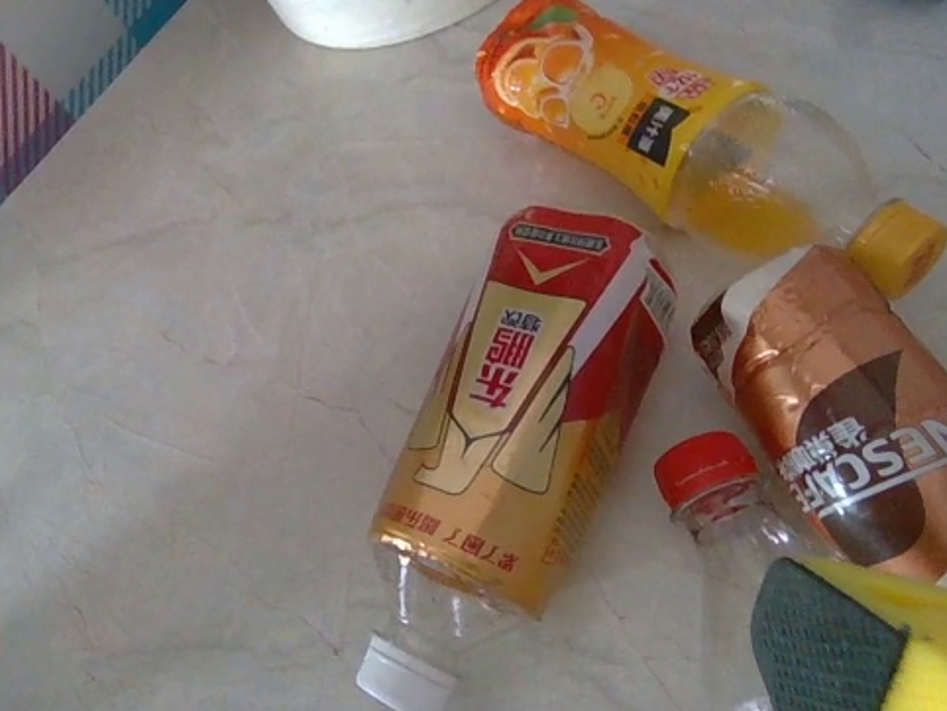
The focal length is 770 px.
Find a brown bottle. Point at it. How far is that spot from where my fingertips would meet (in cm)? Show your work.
Where the fingertips would meet: pixel (372, 604), depth ≈ 9.3 cm
Brown bottle: pixel (849, 407), depth ≈ 21.8 cm
Ahead = object depth − fingertip depth = 21.8 − 9.3 = 12.5 cm
Right of the fingertips ≈ 13.8 cm
Down from the fingertips ≈ -0.8 cm
Straight-line distance = √(ahead² + right² + down²) = √(12.5² + 13.8² + (-0.8)²) = 18.6 cm
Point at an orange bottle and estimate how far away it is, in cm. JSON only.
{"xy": [623, 105], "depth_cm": 31.1}
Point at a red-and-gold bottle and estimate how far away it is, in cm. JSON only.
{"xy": [535, 407], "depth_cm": 25.1}
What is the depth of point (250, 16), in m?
0.56
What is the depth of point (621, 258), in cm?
26.6
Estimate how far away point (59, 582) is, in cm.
37.2
